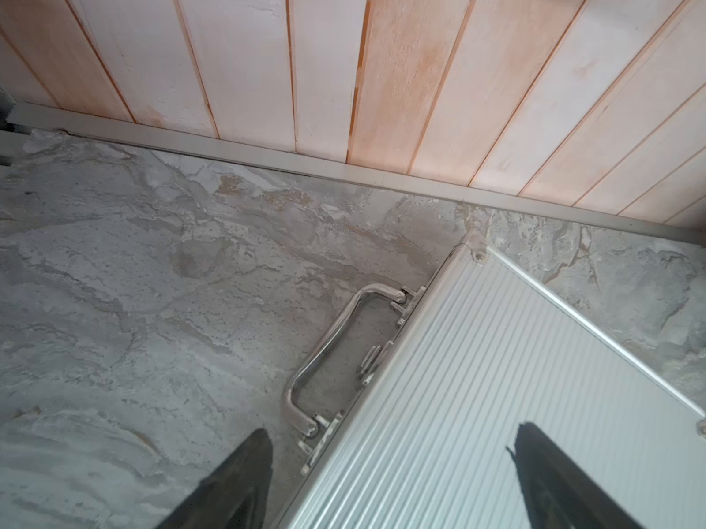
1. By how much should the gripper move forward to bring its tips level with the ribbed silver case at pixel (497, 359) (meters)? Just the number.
0.068
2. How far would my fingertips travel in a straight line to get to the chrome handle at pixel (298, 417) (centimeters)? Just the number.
11.8
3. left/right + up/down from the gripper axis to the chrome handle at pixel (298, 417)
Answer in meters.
left: 0.062, down: 0.076
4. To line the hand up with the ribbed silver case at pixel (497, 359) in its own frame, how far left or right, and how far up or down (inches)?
right: 2.3, down: 1.2
